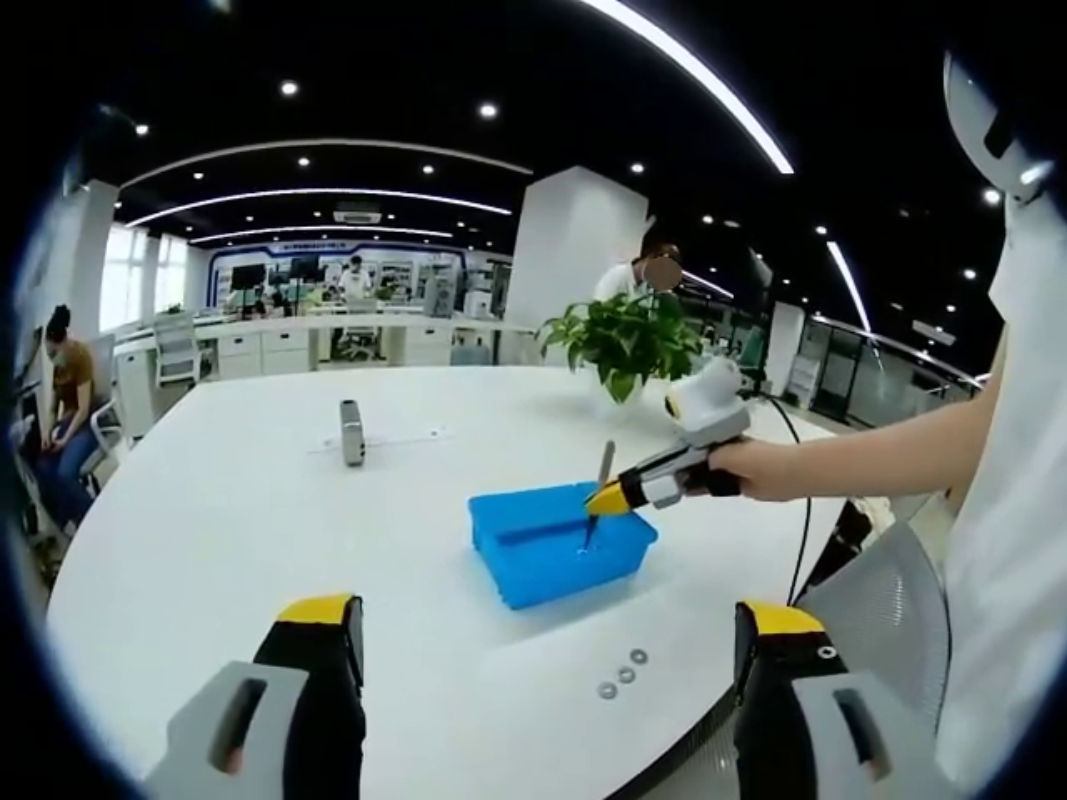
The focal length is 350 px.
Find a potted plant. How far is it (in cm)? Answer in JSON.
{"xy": [639, 340], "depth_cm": 73.9}
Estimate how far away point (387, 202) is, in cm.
419.5
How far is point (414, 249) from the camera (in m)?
5.102
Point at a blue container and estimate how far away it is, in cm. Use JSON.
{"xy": [527, 532], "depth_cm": 38.9}
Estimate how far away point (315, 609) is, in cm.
7.7
